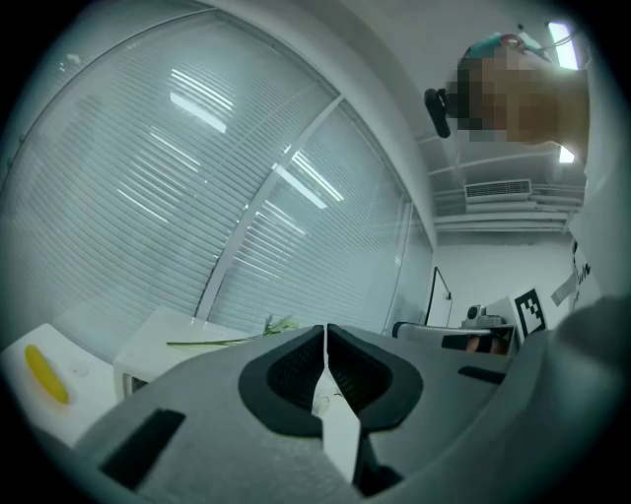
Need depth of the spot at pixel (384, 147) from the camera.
0.967 m.
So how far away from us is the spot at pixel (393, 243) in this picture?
1.056 m.
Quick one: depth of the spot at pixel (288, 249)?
0.532 m.
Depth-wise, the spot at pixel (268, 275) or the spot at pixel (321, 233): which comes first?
The spot at pixel (268, 275).
